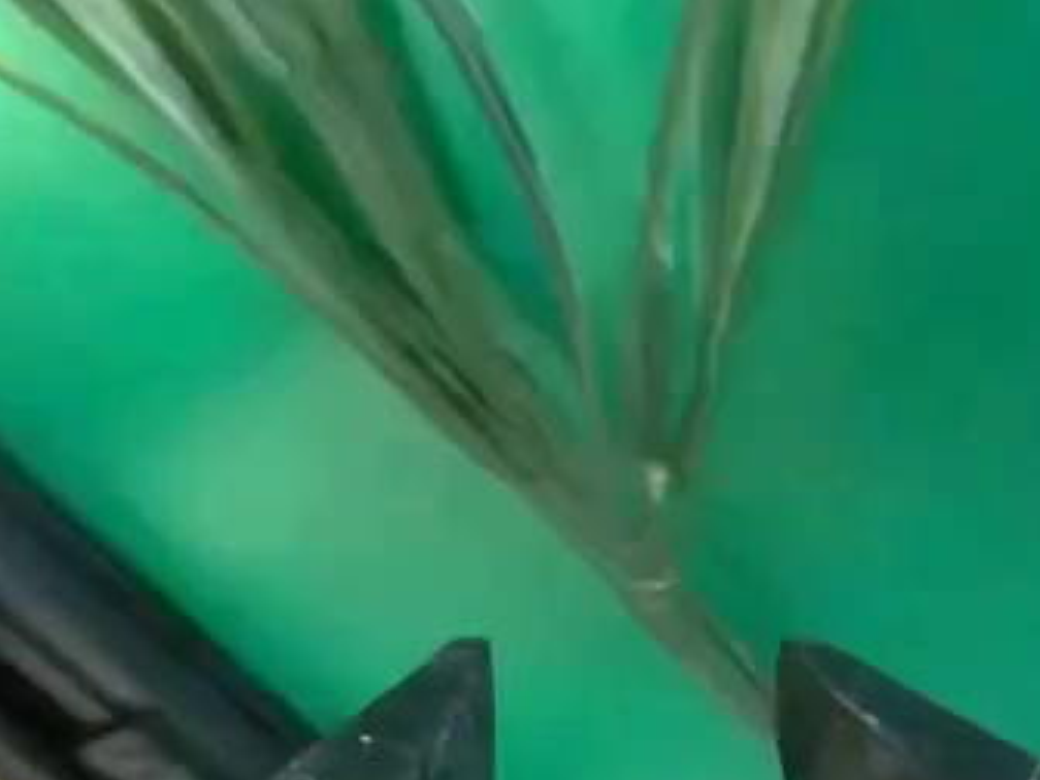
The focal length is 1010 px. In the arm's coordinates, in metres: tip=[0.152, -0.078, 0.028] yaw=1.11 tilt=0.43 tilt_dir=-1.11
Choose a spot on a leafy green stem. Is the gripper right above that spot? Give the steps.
Leafy green stem: at (611, 475)
Going straight down, the gripper lands at: (689, 487)
Offset right in the image ≈ -0.010 m
Offset up in the image ≈ 0.000 m
Image right, in the arm's axes = (cos(yaw), sin(yaw)) = (cos(1.11), sin(1.11)) = (0.445, 0.896)
Image up, in the arm's axes = (-sin(yaw), cos(yaw)) = (-0.896, 0.445)
Move = offset right × image right + offset up × image up = -0.010 × (0.445, 0.896) + 0.000 × (-0.896, 0.445) = (-0.004, -0.009) m
Goal = tip + move = (0.152, -0.078) + (-0.004, -0.009) = (0.148, -0.087) m
Length of the move = √((-0.004)² + (-0.009)²) = 0.010 m
Lined up (within 0.02 m)? 0.010 < 0.02, so yes
